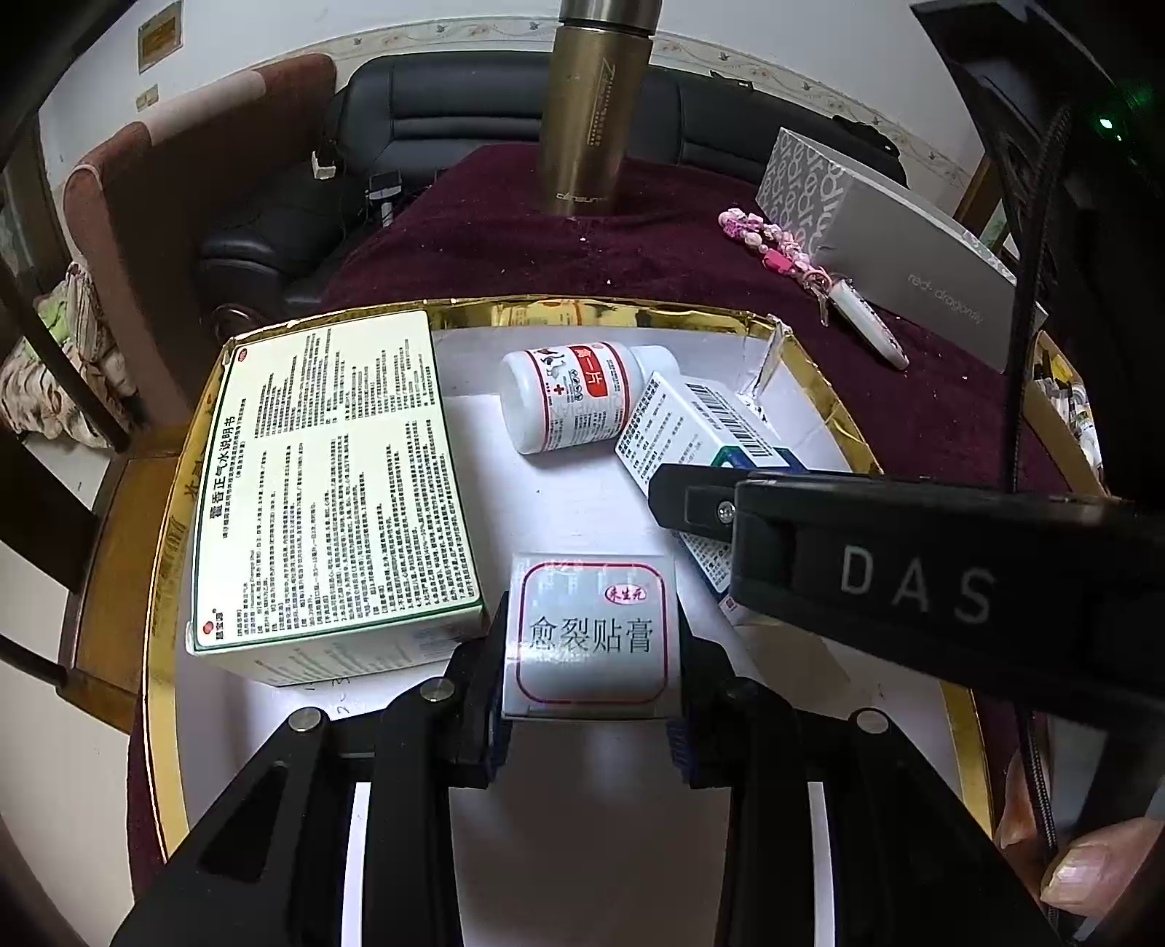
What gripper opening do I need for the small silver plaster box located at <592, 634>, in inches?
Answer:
1.2 in
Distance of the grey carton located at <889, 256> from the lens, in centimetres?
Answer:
25.2 cm
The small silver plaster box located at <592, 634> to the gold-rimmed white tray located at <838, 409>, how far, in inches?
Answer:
5.5 in
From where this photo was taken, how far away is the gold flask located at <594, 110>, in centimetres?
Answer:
21.5 cm
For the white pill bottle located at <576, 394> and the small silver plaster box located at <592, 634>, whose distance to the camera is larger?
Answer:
The white pill bottle
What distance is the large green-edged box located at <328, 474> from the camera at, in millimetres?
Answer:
93 mm
